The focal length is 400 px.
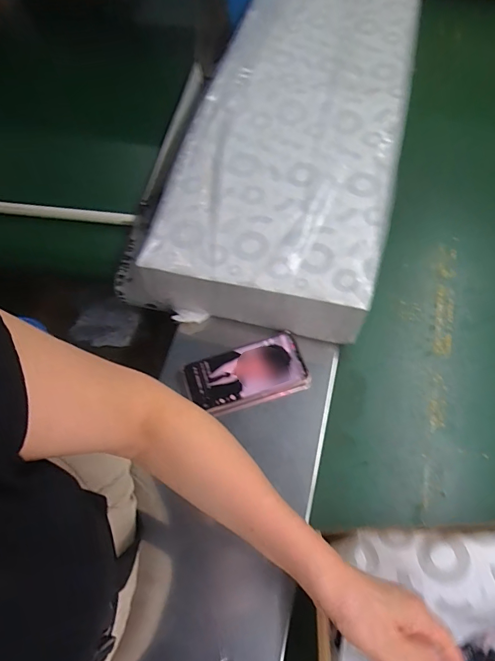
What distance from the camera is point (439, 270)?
64.7 cm

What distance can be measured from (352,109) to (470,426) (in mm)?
515

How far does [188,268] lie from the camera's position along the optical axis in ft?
1.79

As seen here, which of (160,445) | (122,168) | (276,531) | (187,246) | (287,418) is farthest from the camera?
(122,168)

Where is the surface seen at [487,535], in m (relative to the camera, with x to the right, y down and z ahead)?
(0.242, 0.207, 0.364)

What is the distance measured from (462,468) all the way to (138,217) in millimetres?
691

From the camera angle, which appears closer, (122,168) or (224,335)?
(224,335)

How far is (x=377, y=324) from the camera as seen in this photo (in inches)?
23.77

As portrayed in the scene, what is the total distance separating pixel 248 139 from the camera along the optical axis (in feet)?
2.18

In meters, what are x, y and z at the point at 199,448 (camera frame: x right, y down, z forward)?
(-0.037, 0.094, 0.309)

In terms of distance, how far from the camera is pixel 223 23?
1135mm

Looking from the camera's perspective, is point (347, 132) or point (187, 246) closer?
point (187, 246)

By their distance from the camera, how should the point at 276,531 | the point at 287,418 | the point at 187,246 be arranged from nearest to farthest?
1. the point at 276,531
2. the point at 287,418
3. the point at 187,246

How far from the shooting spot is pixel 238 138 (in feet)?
2.18

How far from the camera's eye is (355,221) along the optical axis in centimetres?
56.9

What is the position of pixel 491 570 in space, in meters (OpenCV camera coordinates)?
(0.235, 0.230, 0.342)

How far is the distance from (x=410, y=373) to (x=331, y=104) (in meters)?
0.44

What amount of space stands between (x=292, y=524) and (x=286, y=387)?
10.19 inches

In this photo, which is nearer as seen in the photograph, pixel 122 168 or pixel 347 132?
pixel 347 132

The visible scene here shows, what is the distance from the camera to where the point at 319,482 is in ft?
1.63

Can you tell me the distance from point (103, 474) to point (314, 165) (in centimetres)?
51.1

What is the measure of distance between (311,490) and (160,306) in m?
0.44

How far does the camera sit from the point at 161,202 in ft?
2.00
